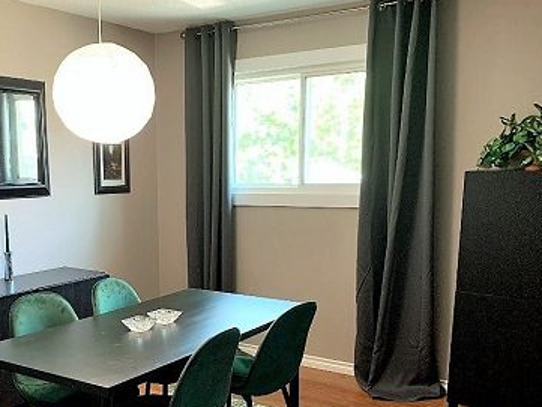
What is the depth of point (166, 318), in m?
2.877
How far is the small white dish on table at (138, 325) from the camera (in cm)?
278.0
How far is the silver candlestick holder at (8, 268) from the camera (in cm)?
397.5
